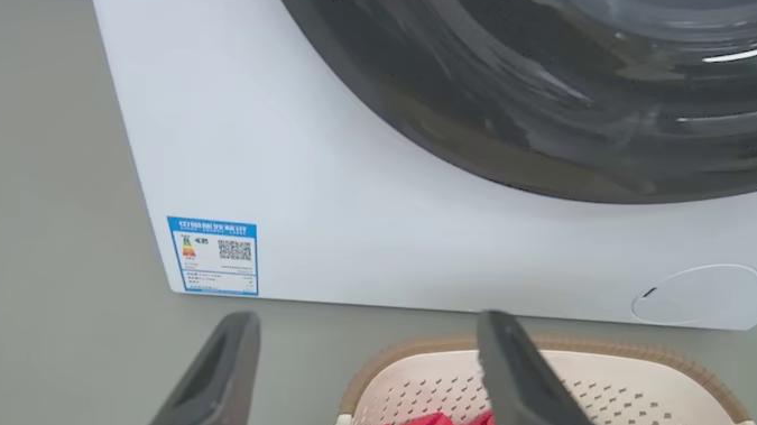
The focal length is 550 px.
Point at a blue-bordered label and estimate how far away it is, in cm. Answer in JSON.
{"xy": [217, 243], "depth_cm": 45.7}
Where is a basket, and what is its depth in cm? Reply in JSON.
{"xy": [661, 406], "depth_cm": 41.8}
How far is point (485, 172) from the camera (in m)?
0.343
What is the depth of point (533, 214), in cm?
41.2
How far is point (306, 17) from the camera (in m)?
0.260
